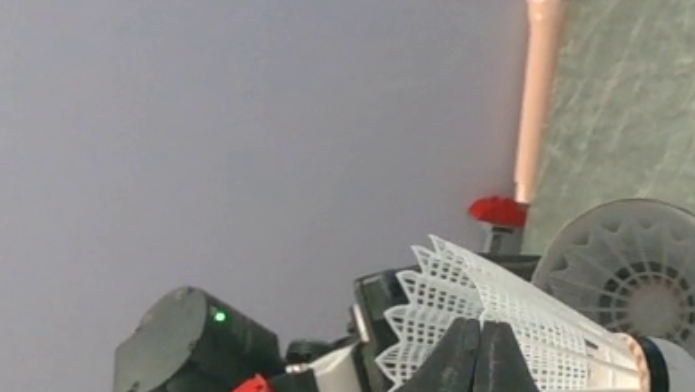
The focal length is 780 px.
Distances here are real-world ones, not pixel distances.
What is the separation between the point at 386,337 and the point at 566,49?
48.0 cm

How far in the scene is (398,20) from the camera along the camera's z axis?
2.488 feet

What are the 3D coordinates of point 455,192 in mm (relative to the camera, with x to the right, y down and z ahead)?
(116, -4, 815)

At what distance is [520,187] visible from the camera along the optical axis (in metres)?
0.79

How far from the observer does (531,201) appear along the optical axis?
2.572 ft

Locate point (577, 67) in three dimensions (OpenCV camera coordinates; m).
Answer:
(0.217, -0.123, 0.713)

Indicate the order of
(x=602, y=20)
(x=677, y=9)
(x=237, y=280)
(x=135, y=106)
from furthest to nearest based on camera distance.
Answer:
(x=237, y=280) → (x=135, y=106) → (x=602, y=20) → (x=677, y=9)

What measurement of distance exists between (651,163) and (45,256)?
0.53 metres

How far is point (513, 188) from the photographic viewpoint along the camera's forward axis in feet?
2.70

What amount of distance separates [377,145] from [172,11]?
0.22 meters

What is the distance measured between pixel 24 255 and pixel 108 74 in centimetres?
17.3

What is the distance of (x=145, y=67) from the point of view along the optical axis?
723 millimetres

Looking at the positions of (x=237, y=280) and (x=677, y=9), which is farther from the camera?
(x=237, y=280)

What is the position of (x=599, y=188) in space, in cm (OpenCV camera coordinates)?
(22.1, -0.7, 65.7)

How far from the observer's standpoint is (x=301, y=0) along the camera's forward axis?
73.6cm

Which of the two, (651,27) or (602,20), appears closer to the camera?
(651,27)

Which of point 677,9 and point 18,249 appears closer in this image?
point 677,9

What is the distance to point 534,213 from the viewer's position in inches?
30.34

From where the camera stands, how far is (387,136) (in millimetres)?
784

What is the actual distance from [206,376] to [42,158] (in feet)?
1.34

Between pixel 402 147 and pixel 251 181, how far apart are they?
14.9cm

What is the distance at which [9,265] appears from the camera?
73.8 cm

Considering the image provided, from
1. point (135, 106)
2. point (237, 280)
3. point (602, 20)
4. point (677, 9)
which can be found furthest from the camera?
point (237, 280)
